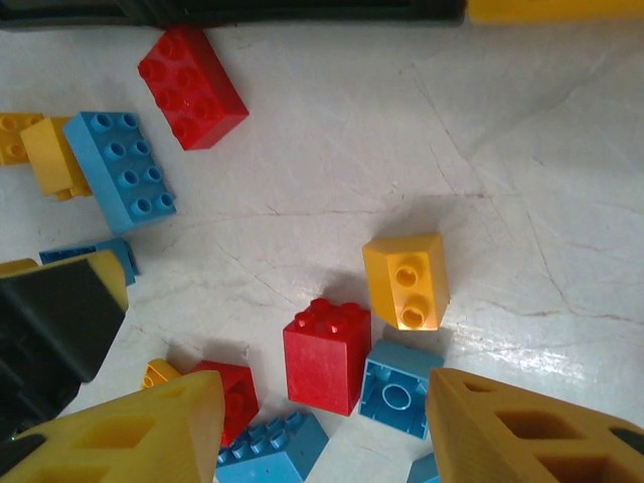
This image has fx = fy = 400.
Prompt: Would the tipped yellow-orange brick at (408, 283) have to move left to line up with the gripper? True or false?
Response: True.

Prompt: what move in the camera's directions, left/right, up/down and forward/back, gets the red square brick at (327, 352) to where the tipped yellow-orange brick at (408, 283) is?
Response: Right by 2.9 centimetres, up by 3.2 centimetres and back by 2.3 centimetres.

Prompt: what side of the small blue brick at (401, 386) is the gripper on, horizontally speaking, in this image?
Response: Left.

